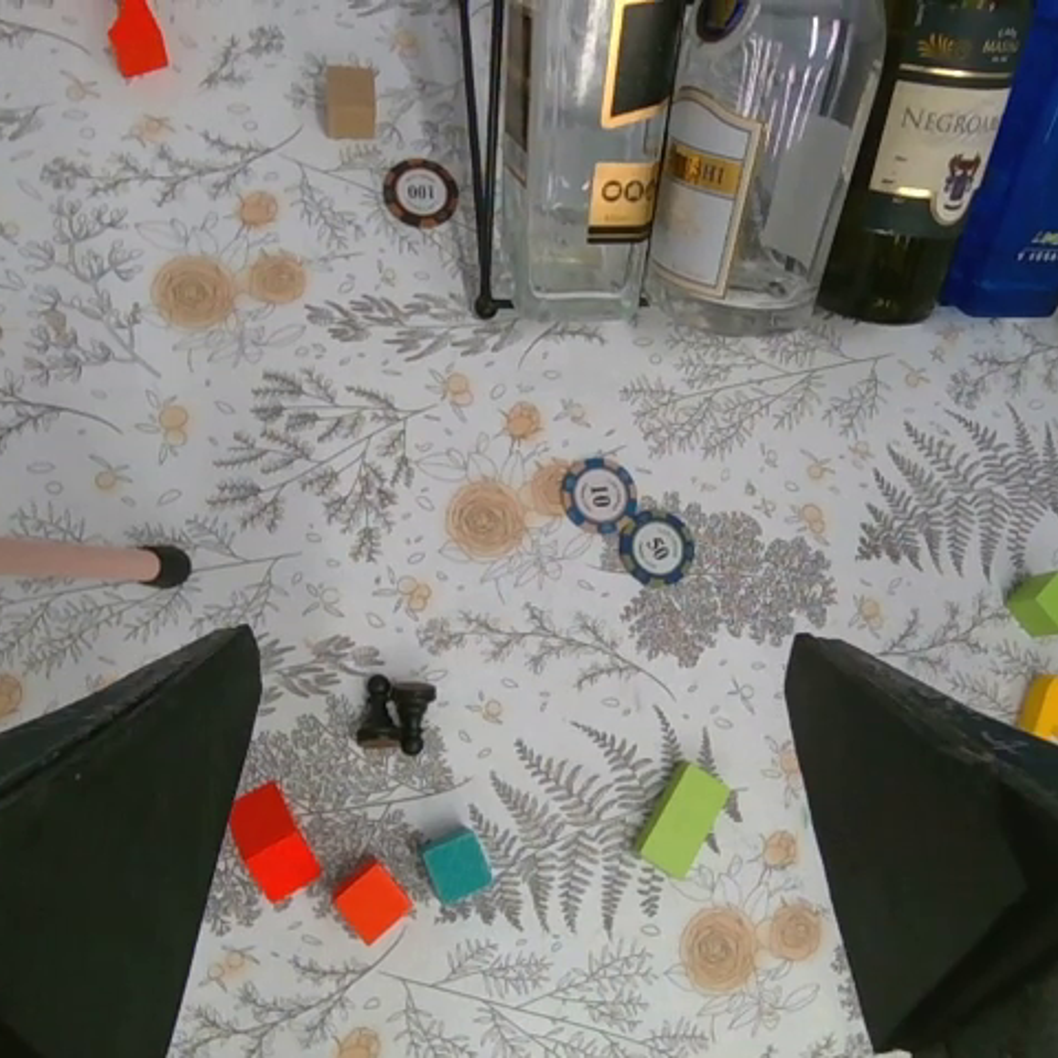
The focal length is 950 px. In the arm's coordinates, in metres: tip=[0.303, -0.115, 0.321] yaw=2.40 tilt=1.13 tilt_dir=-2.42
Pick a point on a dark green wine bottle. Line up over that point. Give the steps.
Dark green wine bottle: at (871, 252)
Where the gripper would land: (383, 734)
Gap right in the picture: about 0.230 m
Gap up in the picture: about 0.240 m
Picture right, in the arm's axes = (cos(yaw), sin(yaw)) = (cos(2.40), sin(2.40)) = (-0.737, 0.675)
Picture up, in the arm's axes = (-sin(yaw), cos(yaw)) = (-0.675, -0.737)
Move = gap right * picture right + gap up * picture up = 0.230 * (-0.737, 0.675) + 0.240 * (-0.675, -0.737) = (-0.332, -0.022) m
New position = tip + move = (0.303, -0.115) + (-0.332, -0.022) = (-0.029, -0.137) m
Length of the move = sqrt((-0.332)^2 + (-0.022)^2) = 0.333 m
Lined up before moving (within 0.02 m)? 0.333 >= 0.02, so no
